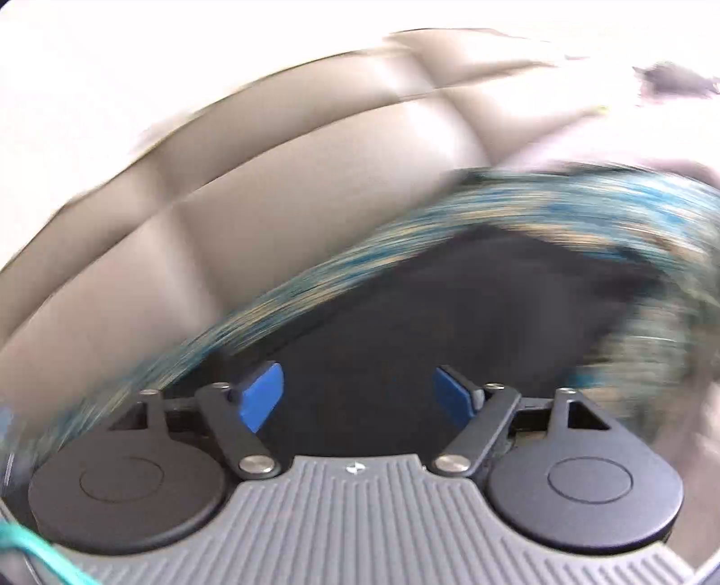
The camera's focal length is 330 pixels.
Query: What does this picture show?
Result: A blurry view past a gripper shows a dark piece of fabric, possibly clothing, lying on a multicolored patterned cover in front of a beige padded panel.
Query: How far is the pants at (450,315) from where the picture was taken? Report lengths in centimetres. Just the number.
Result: 23
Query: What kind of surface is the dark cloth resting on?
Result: It is resting on a patterned cover, which looks like bedding.
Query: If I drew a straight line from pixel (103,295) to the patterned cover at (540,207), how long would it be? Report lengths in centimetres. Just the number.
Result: 71
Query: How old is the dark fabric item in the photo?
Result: The photo doesn't show how old it is, so I can't tell.
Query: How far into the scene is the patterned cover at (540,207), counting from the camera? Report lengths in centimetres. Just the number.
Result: 34
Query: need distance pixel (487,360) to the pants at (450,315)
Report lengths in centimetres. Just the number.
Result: 6
